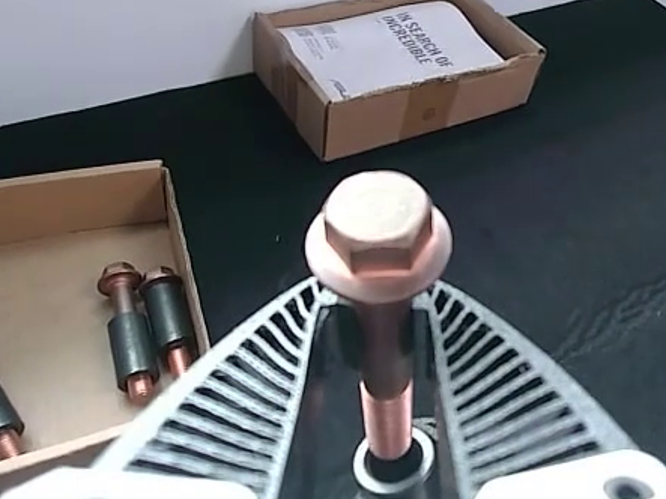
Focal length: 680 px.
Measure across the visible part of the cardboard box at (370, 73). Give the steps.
True size ≈ 20.7 cm
Edges: (269, 91), (538, 44)
Size in pixels = √((538 - 269)² + (91 - 44)²) = 273 px
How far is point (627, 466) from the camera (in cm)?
7.6
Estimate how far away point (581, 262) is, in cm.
43.9
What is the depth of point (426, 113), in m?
0.49
